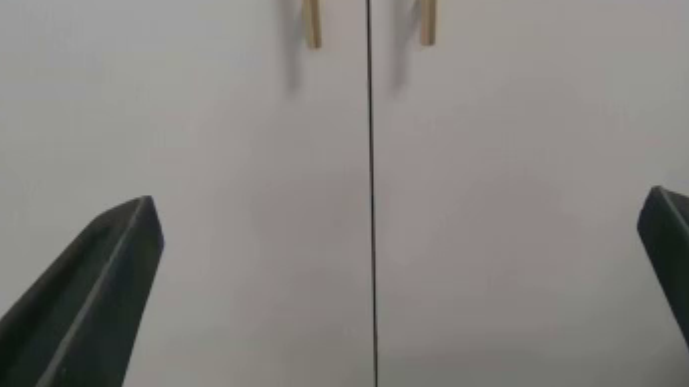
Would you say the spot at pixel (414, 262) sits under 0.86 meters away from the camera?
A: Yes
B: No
A: Yes

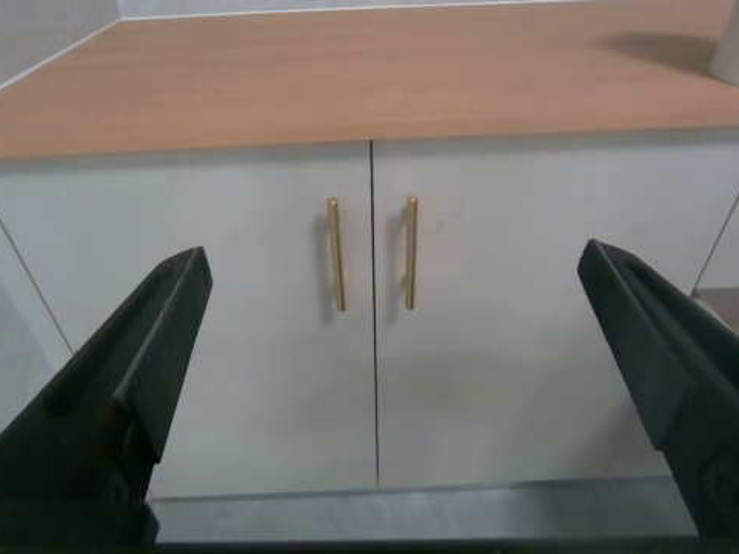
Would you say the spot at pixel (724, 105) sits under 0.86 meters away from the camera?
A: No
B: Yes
B: Yes

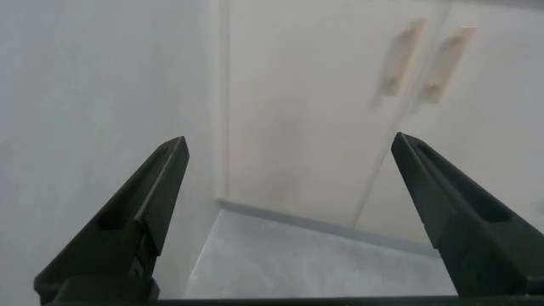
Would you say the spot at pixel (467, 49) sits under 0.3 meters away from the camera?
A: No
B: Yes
A: No

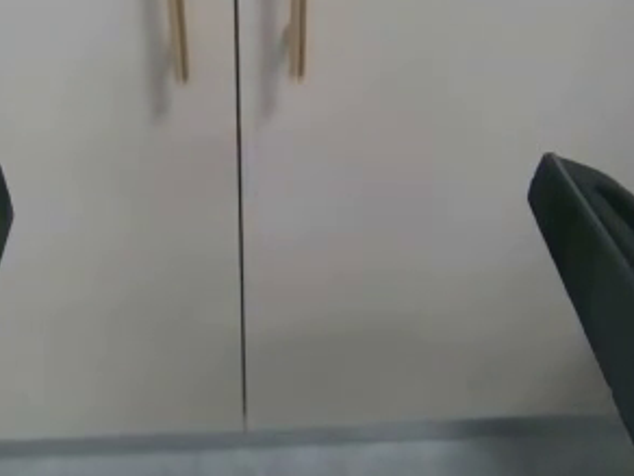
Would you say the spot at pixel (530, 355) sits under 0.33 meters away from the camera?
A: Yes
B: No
B: No

